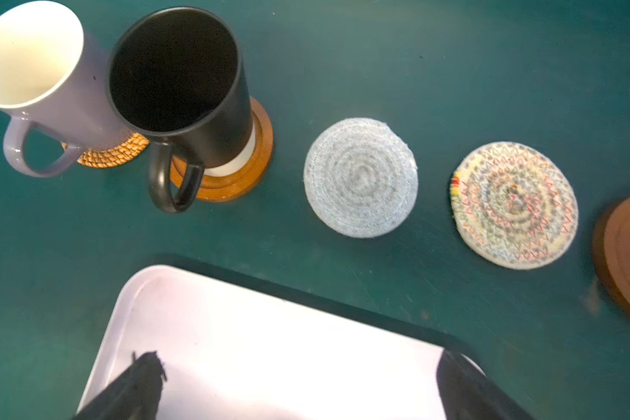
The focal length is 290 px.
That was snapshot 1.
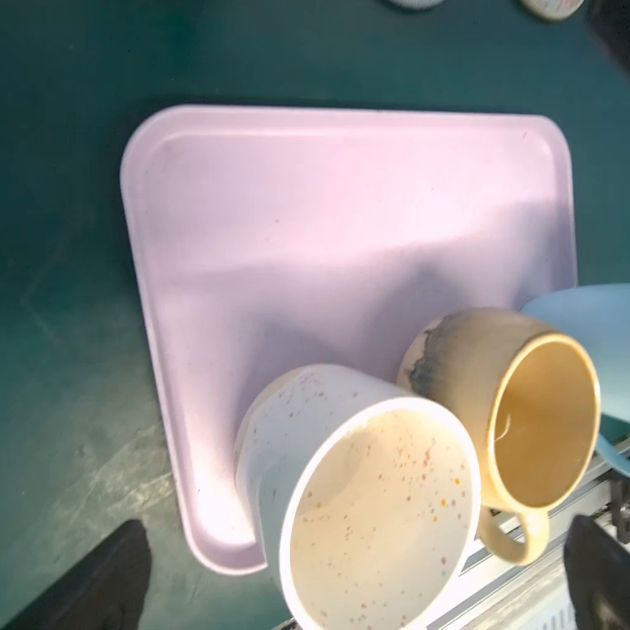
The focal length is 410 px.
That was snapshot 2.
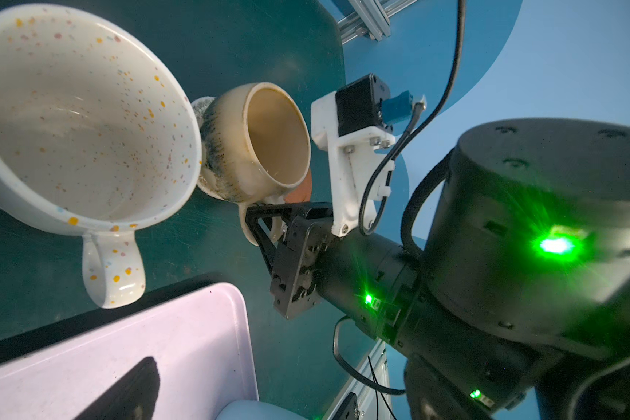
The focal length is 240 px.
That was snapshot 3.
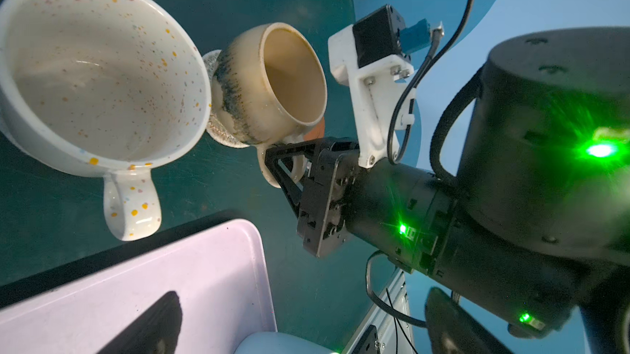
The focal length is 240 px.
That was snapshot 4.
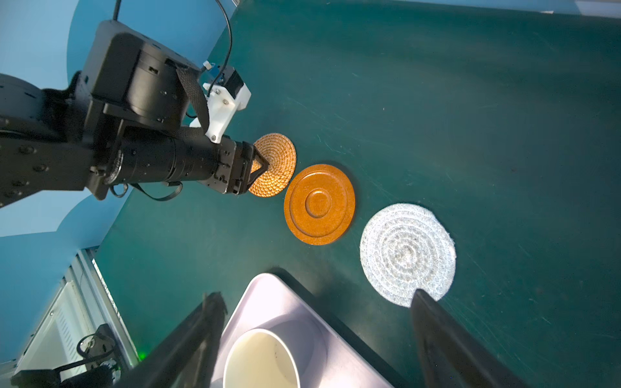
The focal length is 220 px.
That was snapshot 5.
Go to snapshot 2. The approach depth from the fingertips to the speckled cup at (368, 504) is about 93 mm.
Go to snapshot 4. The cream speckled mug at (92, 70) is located 214 mm from the end effector's fingertips.
